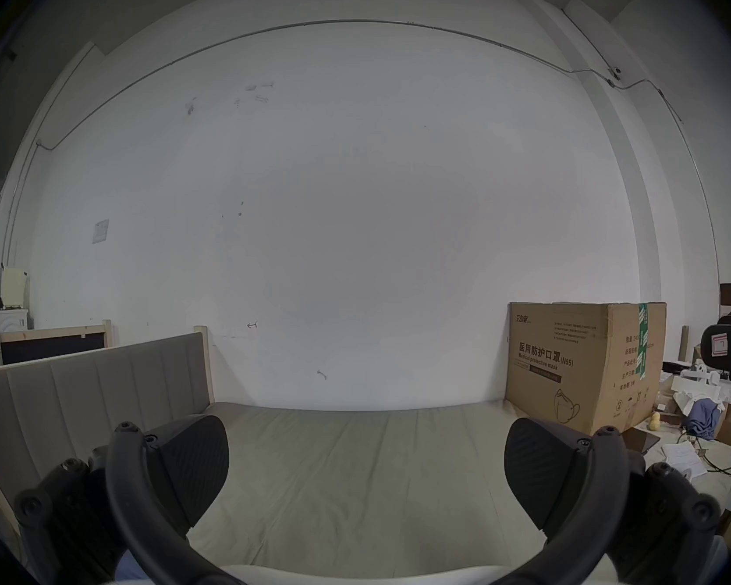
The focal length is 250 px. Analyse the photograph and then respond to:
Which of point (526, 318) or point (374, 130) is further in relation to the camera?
point (374, 130)

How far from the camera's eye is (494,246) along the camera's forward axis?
44.64 inches

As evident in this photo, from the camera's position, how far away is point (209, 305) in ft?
3.58

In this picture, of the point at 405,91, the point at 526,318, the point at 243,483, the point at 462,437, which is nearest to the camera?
the point at 243,483

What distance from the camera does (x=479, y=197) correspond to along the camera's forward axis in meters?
1.14

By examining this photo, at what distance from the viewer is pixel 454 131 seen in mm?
1154

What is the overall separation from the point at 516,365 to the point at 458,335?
0.34 metres

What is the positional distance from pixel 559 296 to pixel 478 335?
0.57m

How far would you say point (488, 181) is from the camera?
1.14 m

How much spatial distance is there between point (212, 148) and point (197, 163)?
12.4 cm

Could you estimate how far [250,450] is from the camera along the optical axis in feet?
2.19

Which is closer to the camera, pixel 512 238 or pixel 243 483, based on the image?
pixel 243 483

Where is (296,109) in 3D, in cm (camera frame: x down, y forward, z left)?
(-104.8, 114.4, 39.7)

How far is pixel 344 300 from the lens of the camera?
111.1 cm

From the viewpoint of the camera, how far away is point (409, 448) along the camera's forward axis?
72.6cm

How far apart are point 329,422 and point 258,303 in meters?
0.62

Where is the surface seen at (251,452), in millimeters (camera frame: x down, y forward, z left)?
(527, 657, 377)

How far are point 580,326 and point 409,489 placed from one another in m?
0.74

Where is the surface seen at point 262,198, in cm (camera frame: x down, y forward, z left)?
(-46.6, 111.9, 50.9)

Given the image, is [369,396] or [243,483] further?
[369,396]

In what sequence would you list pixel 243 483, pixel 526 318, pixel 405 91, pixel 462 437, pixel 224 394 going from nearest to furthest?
pixel 243 483, pixel 462 437, pixel 526 318, pixel 224 394, pixel 405 91

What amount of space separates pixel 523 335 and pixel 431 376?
481 millimetres

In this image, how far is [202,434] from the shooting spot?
2.74 inches
